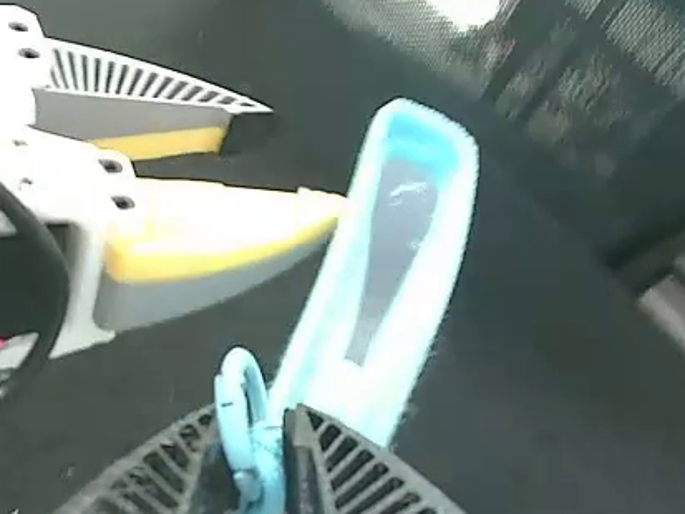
[request] What is the depth value of the point at (596, 15)? In mm, please.
[reply] 463 mm, roughly.
[request] how far between the point at (153, 10) and the point at (660, 90)
In mm, please.
[reply] ~320 mm
[request] Depth reading at the point at (408, 491)? In mm, please.
[reply] About 104 mm from the camera.
[request] Report the depth value at the point at (153, 10). In mm, please.
[reply] The camera is 493 mm from the point at (153, 10).
